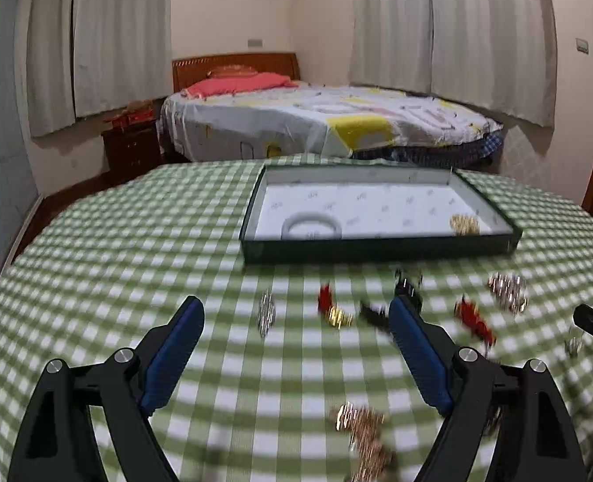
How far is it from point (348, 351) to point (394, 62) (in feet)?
6.913

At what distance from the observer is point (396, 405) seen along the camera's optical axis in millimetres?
147

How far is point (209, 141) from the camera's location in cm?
119.3

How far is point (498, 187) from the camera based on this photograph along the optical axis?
43.4 centimetres

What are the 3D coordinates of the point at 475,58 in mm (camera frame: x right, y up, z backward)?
(1106, 1109, -1108)

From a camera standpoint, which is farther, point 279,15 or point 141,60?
point 279,15

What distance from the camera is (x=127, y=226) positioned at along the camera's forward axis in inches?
13.58

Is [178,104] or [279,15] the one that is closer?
[178,104]

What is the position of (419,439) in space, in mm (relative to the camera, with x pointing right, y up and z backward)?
(76, -125, -123)

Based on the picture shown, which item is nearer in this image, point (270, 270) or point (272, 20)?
point (270, 270)

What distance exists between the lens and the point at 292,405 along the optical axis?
153mm

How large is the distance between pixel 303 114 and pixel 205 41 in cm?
220.4

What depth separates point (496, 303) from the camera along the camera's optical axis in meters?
0.207

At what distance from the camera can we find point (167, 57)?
1.728 m

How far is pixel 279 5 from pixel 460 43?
205.1 centimetres

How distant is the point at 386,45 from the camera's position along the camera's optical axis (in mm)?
1571

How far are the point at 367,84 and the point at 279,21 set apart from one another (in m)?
1.388
